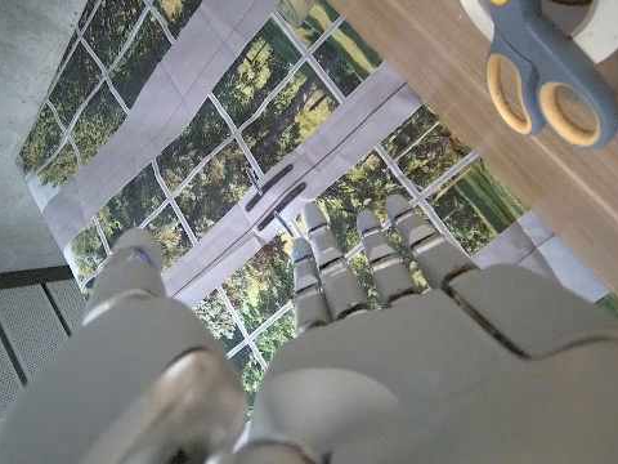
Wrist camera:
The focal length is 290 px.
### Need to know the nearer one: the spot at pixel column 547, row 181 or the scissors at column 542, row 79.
Closer: the scissors at column 542, row 79

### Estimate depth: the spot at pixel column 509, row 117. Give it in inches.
The spot at pixel column 509, row 117 sits about 9 in away.

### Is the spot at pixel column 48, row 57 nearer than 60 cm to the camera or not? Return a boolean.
false

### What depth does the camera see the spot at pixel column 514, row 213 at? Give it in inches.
It's 17 in away.

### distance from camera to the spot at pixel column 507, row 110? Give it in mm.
Roughly 217 mm from the viewpoint.

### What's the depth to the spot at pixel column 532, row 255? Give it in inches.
About 17 in from the camera.

